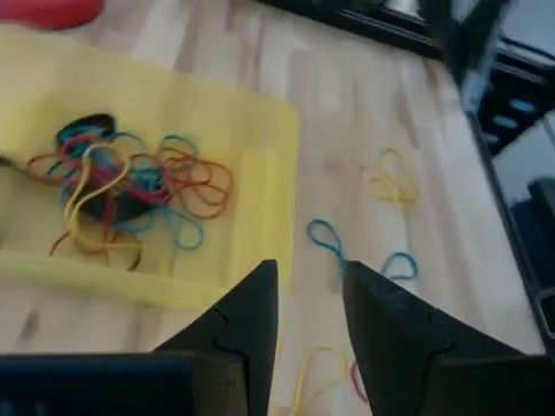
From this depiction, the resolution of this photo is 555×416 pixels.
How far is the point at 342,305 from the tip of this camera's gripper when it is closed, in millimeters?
227

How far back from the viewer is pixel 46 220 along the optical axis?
283 millimetres

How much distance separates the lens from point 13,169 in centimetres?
29.6

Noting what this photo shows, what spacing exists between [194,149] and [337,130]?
17.3 centimetres

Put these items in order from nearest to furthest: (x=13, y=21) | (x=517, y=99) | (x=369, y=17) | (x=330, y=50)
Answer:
(x=13, y=21), (x=330, y=50), (x=369, y=17), (x=517, y=99)

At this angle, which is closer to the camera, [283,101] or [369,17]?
[283,101]

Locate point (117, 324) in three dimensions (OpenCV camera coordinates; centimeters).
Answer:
(-11.2, 8.2, 26.1)

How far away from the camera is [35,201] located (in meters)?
0.288

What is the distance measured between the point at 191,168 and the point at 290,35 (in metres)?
0.279

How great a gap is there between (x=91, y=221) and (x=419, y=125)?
40.9cm

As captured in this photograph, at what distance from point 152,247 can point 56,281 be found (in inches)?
2.73

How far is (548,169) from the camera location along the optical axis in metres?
2.022

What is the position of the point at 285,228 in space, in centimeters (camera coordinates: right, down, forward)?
(0.6, 1.5, 27.9)

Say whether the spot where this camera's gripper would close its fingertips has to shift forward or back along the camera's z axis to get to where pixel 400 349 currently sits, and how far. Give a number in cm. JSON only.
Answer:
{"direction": "back", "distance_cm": 4.2}

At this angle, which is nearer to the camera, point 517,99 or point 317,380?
point 317,380

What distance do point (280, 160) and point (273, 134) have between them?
0.092ft

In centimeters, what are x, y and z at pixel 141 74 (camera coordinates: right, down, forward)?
(-11.6, -11.4, 31.9)

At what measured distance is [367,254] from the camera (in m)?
0.358

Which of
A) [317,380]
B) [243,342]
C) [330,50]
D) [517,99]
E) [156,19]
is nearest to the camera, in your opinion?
[243,342]

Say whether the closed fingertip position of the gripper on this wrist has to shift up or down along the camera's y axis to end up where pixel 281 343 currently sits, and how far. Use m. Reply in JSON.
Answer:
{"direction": "down", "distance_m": 0.085}

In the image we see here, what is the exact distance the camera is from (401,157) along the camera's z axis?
0.449 metres

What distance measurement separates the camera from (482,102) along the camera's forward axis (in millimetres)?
662

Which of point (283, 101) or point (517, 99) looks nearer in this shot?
point (283, 101)

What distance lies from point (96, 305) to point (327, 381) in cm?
18.0

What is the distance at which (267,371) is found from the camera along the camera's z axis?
0.258 feet

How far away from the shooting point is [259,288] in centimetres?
8.4

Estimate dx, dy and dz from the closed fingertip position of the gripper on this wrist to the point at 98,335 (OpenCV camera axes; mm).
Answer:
(-132, 67, 145)
